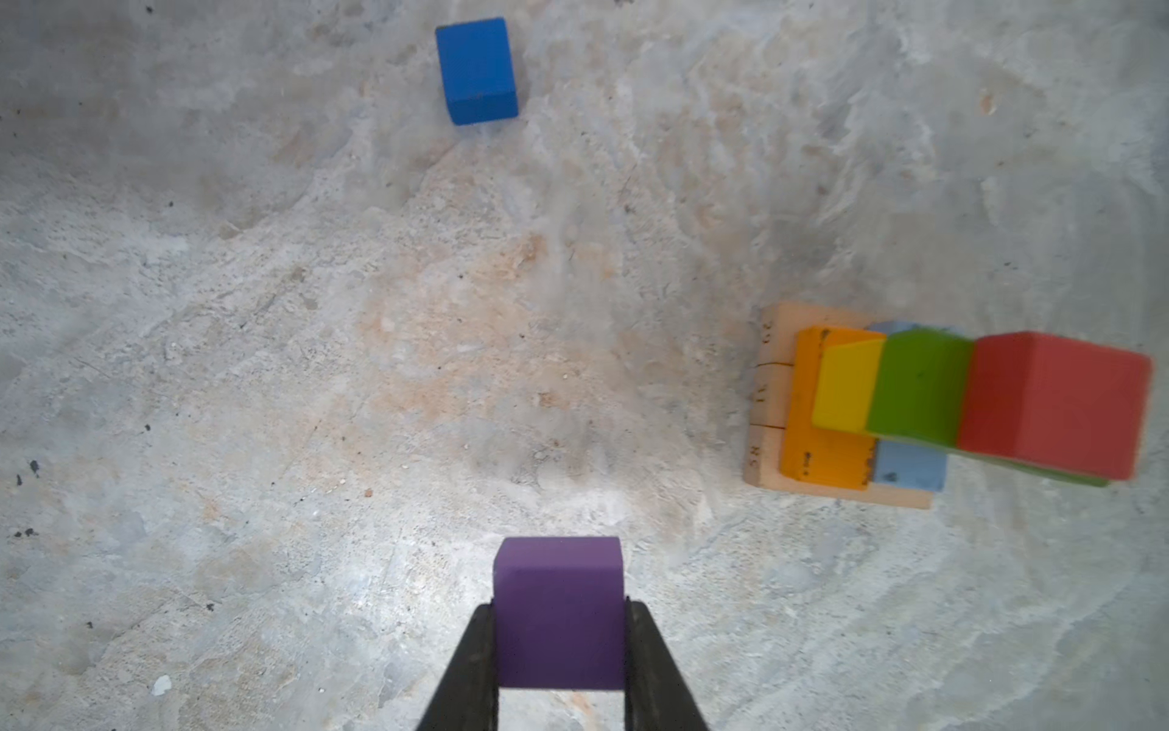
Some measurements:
Please check if the purple cube at (558, 577)'s width goes beyond 5 cm. Return a boolean.
Answer: False
Please report the distance between the lens and the dark blue cube at (472, 44). Use cm.
Answer: 16.9 cm.
From the camera, how far is the red cube at (1032, 379)? Use cm.
Answer: 10.0 cm.
Tell me the distance between the camera and the purple cube at (558, 577). Use cm.
Answer: 9.3 cm.
